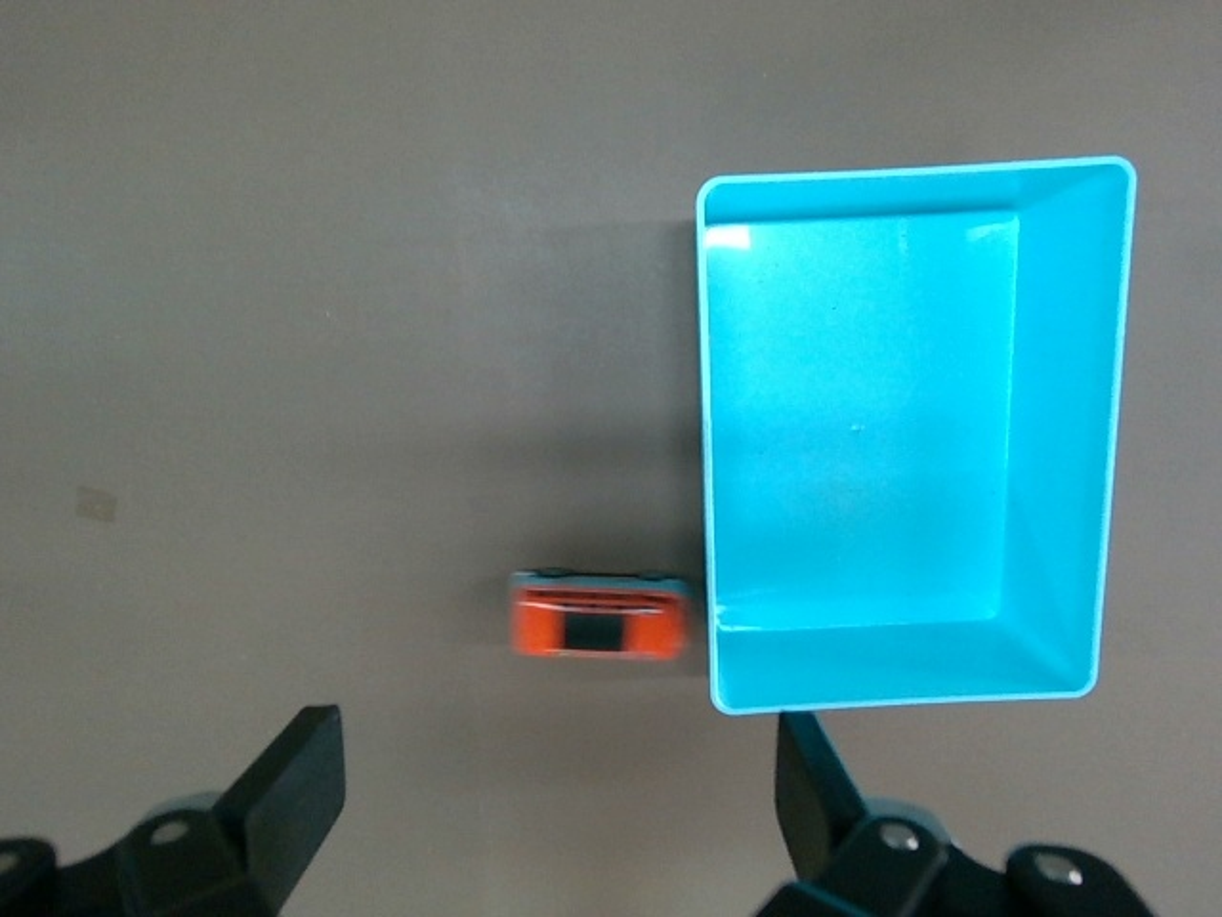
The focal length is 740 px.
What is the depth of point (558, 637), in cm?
47.3
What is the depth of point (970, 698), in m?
0.45
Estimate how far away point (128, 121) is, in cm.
49.6
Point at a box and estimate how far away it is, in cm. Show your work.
Pixel: (1060, 440)
Endpoints: (704, 443), (1116, 429)
Span in pixels = sqrt((1116 - 704)^2 + (443 - 429)^2) = 412 px
Real span ≈ 25.1 cm
Depth = focal length * real span / span in pixels = 740 * 25.1 / 412 = 45.1 cm
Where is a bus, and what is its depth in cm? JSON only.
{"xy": [600, 618], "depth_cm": 47.2}
